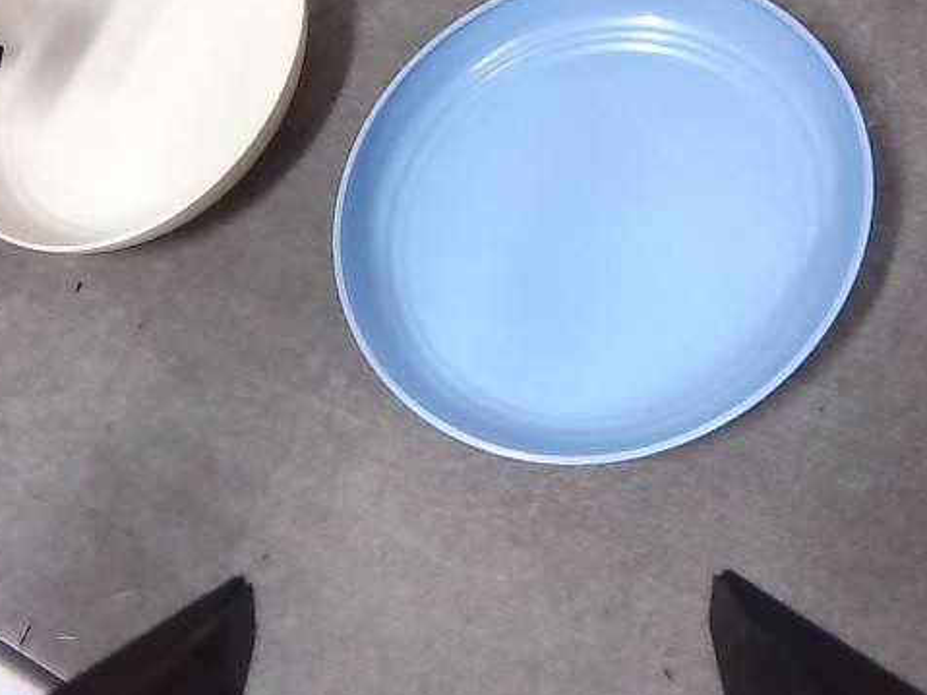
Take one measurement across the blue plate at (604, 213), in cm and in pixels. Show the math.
Actual span ≈ 20.2 cm
Edges: (335, 214), (871, 214)
Span in the image = 871 - 335 = 536 px
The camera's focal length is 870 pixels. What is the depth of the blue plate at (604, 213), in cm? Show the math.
Depth = focal length × actual span / span in the image = 870 × 20.2 / 536 = 32.8 cm
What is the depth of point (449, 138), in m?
0.371
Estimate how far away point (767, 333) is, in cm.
30.8
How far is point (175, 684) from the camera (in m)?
0.096
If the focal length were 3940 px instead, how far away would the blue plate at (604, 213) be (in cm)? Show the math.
Depth = focal length × actual span / span in the image = 3940 × 20.2 / 536 = 148.5 cm
